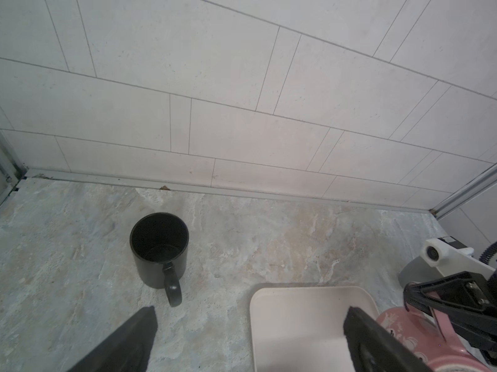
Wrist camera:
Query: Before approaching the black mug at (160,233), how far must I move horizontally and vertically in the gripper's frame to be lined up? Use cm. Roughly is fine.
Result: left 15; down 12
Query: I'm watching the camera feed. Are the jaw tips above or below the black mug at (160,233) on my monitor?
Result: below
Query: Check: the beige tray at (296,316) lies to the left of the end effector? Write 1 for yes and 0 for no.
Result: 0
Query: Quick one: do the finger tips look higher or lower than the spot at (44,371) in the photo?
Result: higher
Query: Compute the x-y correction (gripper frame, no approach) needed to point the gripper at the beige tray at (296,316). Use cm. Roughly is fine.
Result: right 9; down 27
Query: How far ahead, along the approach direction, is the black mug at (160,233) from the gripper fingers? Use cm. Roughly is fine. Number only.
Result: 24
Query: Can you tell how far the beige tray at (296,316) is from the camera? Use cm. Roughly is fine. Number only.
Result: 38
